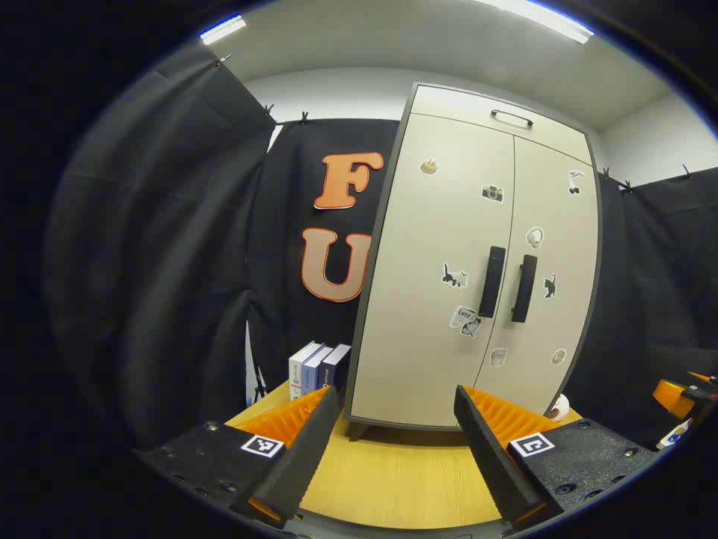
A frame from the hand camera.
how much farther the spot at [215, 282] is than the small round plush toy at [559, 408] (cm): 40
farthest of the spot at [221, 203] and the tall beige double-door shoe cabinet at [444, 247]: spot at [221, 203]
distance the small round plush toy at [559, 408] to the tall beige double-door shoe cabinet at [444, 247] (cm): 71
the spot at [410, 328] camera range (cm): 45
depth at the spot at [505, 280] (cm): 41
